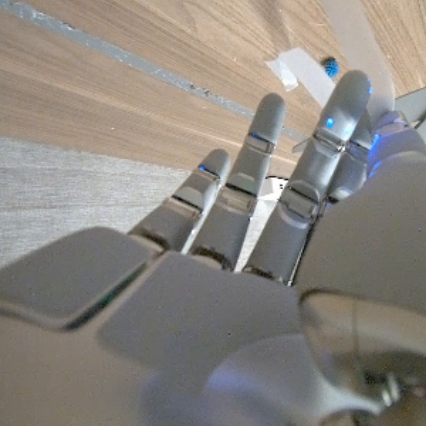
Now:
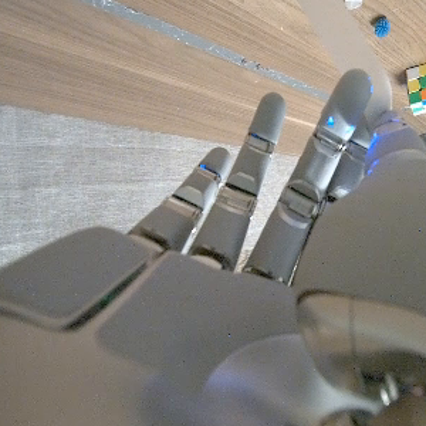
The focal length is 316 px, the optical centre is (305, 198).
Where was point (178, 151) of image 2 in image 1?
[110, 173]
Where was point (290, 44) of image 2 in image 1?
[242, 75]
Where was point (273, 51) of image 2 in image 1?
[224, 80]
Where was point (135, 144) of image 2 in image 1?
[58, 164]
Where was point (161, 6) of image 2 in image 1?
[103, 26]
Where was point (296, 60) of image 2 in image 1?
[246, 90]
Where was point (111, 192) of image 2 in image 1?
[25, 220]
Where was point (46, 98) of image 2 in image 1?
out of view
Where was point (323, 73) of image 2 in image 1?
hidden
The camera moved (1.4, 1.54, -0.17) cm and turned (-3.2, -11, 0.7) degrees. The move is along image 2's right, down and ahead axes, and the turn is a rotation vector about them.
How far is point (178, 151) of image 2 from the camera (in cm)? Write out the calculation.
Same point in image 1: (110, 173)
Lens distortion: small
Corrected for the turn = (110, 173) rotated by (3.2, 11, -0.7) degrees = (185, 160)
Shift in y = 160 - 151 = 9 px, too small to triangulate
Depth by eye ≈ 61.9 cm
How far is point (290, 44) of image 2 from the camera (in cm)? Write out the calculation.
Same point in image 1: (242, 75)
Lens distortion: small, but non-square pixels can throw off triangulation
Depth by eye ≈ 40.5 cm
